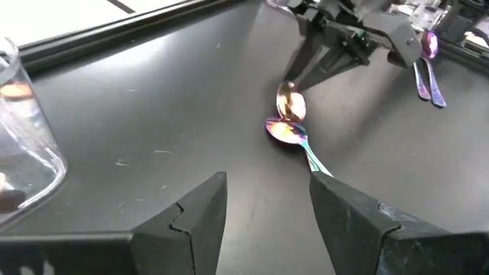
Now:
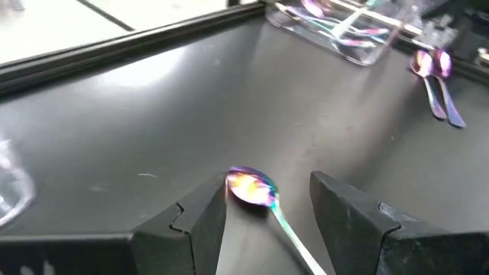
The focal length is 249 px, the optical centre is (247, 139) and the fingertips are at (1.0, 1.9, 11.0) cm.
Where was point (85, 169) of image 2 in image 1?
[108, 147]
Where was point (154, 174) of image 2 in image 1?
[170, 151]
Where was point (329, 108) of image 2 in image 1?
[324, 88]
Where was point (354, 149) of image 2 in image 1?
[346, 127]
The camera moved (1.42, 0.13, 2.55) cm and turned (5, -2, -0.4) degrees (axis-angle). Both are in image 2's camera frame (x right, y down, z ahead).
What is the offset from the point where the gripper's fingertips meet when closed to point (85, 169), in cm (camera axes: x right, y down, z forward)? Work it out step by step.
Same point in image 1: (108, 147)
Lens distortion: small
Corrected for the turn = (108, 147) rotated by (-5, 2, 0.4) degrees = (118, 168)
Parallax in x = 118 − 85 = 33 px
Pixels from centre = 118 − 247 = -129 px
Depth = (focal length × move right − pixels from centre × move ahead) / parallax = (249 × 1.42 − (-129) × 2.55) / 33 = (353.58 − (-328.95)) / 33 = 682.53 / 33 = 20.7 cm
Right of the camera ≈ -13.7 cm
Down from the camera ≈ 2.5 cm
Offset = (right, down, depth) − fingertips = (-13.7, 2.5, 20.7) − (1.0, 1.9, 11.0) = (-14.7, 0.6, 9.7) cm
Would closing now pinch that exact spot? no
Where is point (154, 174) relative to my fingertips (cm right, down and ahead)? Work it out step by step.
Same point in image 1: (170, 151)
Lens distortion: small
Corrected for the turn = (170, 151) rotated by (-5, 2, 0.4) degrees = (179, 172)
Parallax in x = 179 − 154 = 25 px
Pixels from centre = 179 − 247 = -68 px
Depth = (focal length × move right − pixels from centre × move ahead) / parallax = (249 × 1.42 − (-68) × 2.55) / 25 = (353.58 − (-173.4)) / 25 = 526.98 / 25 = 21.1 cm
Right of the camera = (x − centre x) × depth / focal length = (154 − 247) × 21.1 / 249 = -7.9 cm
Down from the camera = (y − centre y) × depth / focal length = (174 − 139) × 21.1 / 249 = 3.0 cm
Offset = (right, down, depth) − fingertips = (-7.9, 3.0, 21.1) − (1.0, 1.9, 11.0) = (-8.9, 1.1, 10.1) cm
Would closing now pinch that exact spot? no
